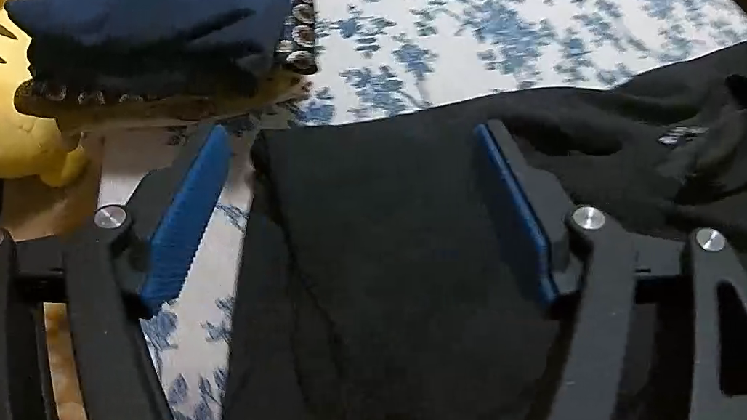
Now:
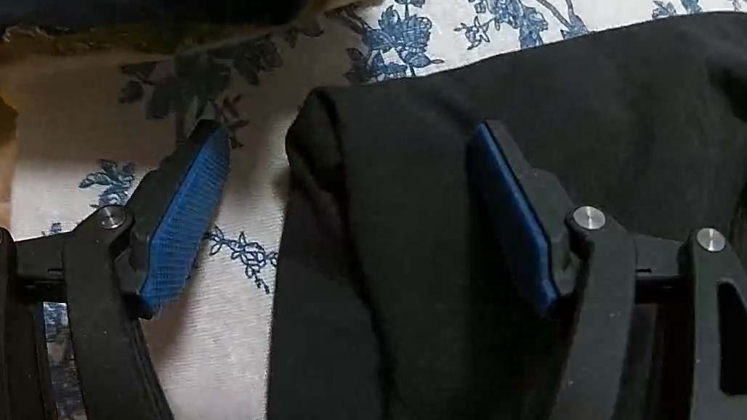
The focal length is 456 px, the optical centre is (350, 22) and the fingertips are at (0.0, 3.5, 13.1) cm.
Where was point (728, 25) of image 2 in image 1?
[544, 97]
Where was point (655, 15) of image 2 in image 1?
[490, 97]
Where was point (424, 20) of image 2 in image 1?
[331, 107]
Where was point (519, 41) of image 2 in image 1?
[385, 116]
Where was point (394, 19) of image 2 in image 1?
[314, 107]
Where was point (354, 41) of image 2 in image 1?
[291, 117]
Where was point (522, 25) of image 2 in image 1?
[390, 108]
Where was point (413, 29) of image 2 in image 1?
[324, 111]
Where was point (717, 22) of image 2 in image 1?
[533, 96]
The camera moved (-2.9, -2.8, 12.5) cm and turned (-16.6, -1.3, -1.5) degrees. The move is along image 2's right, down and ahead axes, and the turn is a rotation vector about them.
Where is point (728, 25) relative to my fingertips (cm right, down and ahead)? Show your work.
Same point in image 1: (544, 97)
Lens distortion: too large to triangulate
Depth by eye ~ 14.0 cm
Right of the camera ~ 15.7 cm
Down from the camera ~ 0.1 cm
Offset = (right, down, depth) - fingertips = (15.7, 0.1, 14.0) - (0.0, 3.5, 13.1) = (15.7, -3.4, 0.9) cm
Is that point where the fingertips would close? no
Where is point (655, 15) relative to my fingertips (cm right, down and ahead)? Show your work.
Same point in image 1: (490, 97)
Lens distortion: too large to triangulate
Depth by eye ~ 15.7 cm
Right of the camera ~ 12.5 cm
Down from the camera ~ -0.3 cm
Offset = (right, down, depth) - fingertips = (12.5, -0.3, 15.7) - (0.0, 3.5, 13.1) = (12.5, -3.8, 2.6) cm
Is that point where the fingertips would close? no
